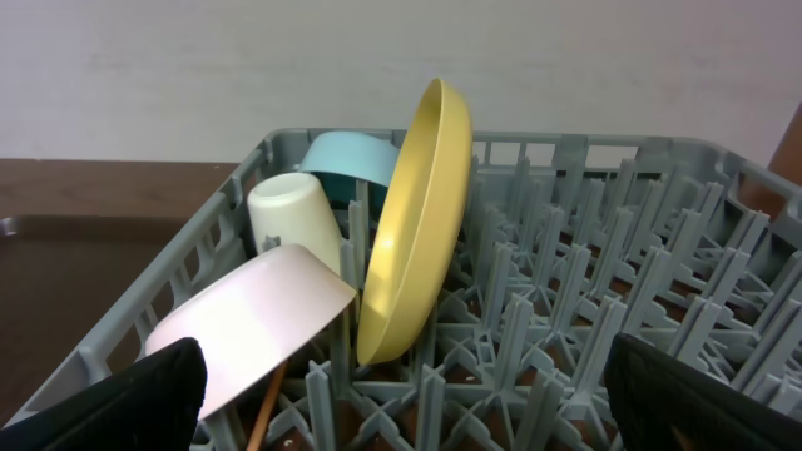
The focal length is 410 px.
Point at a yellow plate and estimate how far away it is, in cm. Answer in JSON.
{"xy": [424, 204], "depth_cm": 18.1}
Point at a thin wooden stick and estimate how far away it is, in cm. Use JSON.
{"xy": [260, 427], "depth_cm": 23.5}
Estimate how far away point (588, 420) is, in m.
0.252
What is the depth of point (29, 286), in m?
0.361
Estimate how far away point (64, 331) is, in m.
0.318
